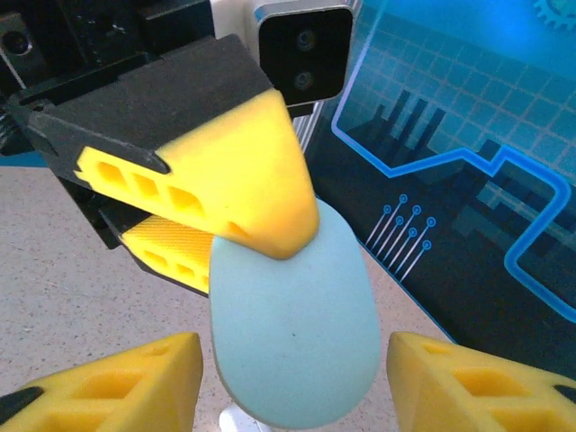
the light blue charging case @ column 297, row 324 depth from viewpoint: 81 millimetres.
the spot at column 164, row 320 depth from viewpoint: 429 millimetres.
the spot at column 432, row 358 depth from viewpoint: 73 millimetres.
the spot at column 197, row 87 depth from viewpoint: 82 millimetres.
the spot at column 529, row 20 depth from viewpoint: 500 millimetres.
